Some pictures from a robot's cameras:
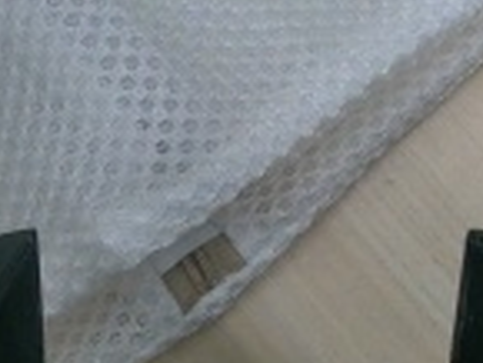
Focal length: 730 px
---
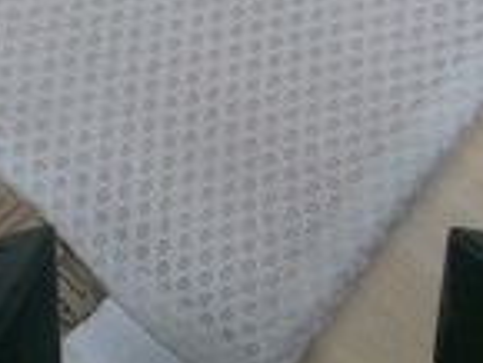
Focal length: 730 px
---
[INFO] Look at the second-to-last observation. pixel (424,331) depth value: 5.7 inches
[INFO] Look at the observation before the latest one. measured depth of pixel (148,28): 6.0 inches
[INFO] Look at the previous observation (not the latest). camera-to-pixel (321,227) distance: 5.9 inches
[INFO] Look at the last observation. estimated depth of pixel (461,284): 3.7 inches
